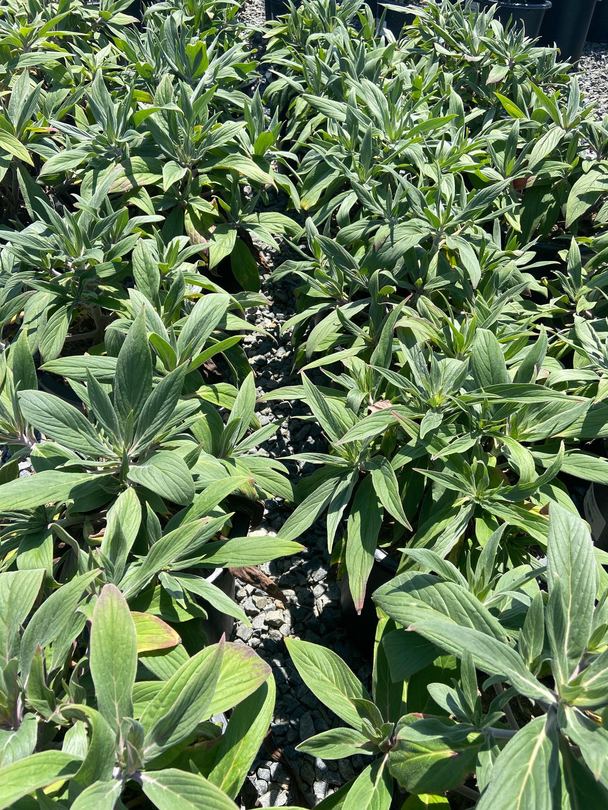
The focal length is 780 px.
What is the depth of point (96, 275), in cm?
92.0
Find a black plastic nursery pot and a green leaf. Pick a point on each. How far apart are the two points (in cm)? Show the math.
Black plastic nursery pot: at (224, 585), depth ≈ 83.4 cm
Green leaf: at (569, 590), depth ≈ 56.1 cm
Gap in the image plane ≈ 28.3 cm
Depth gap = 83.4 - 56.1 = 27.3 cm
Total distance = √(gap in the image plane² + depth gap²) = √(28.3² + 27.3²) = 39.3 cm
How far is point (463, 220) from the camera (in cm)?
99.4
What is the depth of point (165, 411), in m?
0.70
